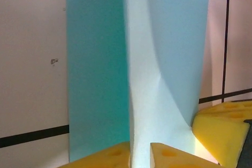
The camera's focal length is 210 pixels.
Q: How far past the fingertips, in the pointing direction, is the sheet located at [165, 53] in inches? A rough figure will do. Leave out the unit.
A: 2
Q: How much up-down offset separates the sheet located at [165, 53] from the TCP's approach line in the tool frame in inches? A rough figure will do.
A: 1 up
